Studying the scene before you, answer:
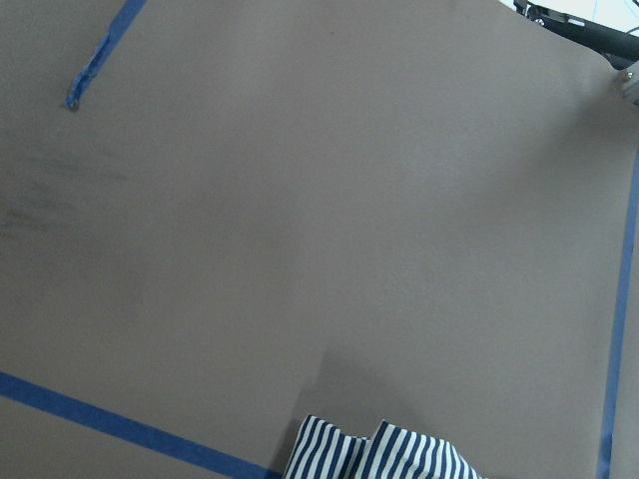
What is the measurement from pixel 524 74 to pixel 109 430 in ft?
1.276

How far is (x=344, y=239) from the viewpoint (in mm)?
296

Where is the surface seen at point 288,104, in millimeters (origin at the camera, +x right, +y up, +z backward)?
(-21, 93, -311)

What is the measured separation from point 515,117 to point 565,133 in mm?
48

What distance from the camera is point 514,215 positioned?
1.114ft

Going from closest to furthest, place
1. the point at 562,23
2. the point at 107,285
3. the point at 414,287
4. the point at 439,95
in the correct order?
the point at 107,285
the point at 414,287
the point at 439,95
the point at 562,23

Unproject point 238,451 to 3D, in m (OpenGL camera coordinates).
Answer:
(-0.043, -0.111, -0.246)

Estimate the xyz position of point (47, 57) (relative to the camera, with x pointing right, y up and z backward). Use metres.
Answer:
(-0.161, 0.109, -0.273)

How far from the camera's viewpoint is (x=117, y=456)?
0.757ft

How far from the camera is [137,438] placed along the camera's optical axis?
0.235 meters

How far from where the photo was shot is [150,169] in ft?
0.896

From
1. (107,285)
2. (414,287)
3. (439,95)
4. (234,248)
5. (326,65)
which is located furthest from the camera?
(439,95)

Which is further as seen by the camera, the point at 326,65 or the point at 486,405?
the point at 326,65

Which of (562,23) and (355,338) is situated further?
(562,23)

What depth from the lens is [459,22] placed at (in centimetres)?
37.6

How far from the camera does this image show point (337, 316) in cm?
28.1

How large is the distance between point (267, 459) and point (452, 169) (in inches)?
8.94

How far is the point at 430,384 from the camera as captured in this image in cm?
28.5

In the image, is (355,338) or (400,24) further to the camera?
(400,24)

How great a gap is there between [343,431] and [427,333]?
0.262ft

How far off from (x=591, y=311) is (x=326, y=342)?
202 mm

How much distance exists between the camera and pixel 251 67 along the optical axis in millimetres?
310

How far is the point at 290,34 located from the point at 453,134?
0.453 ft
